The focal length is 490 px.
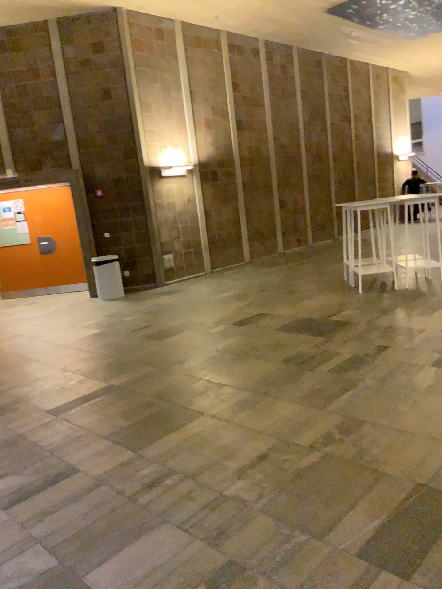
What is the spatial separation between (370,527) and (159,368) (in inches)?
103

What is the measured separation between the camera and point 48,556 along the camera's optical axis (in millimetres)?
2139

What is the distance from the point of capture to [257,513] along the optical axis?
88.5 inches

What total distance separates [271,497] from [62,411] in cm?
195

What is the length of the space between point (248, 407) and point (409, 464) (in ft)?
3.90

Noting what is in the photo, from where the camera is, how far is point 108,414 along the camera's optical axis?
354 centimetres

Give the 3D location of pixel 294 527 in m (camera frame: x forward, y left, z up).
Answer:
(2.13, -0.33, -1.04)

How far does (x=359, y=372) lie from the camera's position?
3736mm

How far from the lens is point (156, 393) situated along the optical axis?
3812 millimetres

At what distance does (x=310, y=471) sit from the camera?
252 cm

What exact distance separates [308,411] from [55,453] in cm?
163

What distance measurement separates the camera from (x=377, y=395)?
3297 mm

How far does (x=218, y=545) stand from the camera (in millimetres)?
2074

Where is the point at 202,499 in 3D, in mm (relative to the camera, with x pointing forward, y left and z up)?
(2408, 86, -1040)

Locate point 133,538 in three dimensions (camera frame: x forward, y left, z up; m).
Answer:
(2.18, 0.39, -1.12)

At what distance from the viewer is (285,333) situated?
16.2ft
